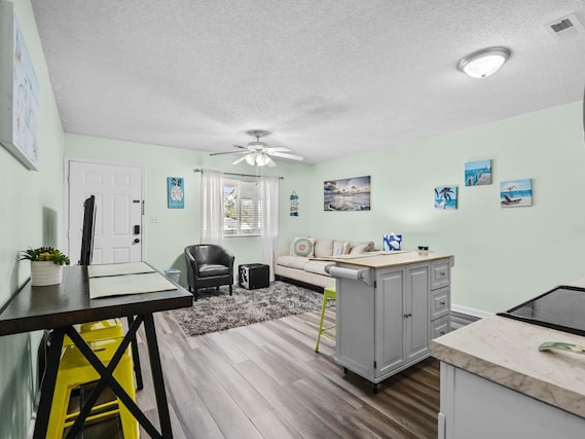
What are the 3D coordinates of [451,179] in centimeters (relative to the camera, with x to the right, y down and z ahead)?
(220, -55, 415)

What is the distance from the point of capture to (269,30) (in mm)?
2005

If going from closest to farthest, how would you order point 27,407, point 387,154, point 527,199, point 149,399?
point 27,407 → point 149,399 → point 527,199 → point 387,154

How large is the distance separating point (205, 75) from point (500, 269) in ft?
12.8

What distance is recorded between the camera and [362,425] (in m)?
1.85

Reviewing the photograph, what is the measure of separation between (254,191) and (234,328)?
10.3ft

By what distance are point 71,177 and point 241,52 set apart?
139 inches

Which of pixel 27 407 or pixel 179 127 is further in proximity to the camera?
pixel 179 127

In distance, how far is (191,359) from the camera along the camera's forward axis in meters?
2.74

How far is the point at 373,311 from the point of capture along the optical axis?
7.14 ft

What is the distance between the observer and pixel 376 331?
7.13 feet

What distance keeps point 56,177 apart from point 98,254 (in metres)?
1.55

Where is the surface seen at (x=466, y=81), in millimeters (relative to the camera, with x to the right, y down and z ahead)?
(1550, -1228, 2680)

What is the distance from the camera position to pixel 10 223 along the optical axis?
1.38m

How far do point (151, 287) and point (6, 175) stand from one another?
76 cm

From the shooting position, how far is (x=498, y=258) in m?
3.68

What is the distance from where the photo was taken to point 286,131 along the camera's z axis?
13.8ft

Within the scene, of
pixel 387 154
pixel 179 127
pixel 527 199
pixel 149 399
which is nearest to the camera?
pixel 149 399

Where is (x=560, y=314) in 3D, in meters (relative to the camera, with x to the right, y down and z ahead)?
(0.87, 0.31, 0.97)

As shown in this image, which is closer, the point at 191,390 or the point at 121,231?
the point at 191,390

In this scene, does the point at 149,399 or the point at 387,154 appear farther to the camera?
the point at 387,154

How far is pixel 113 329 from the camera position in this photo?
1.84m

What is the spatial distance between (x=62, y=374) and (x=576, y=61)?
12.8 feet
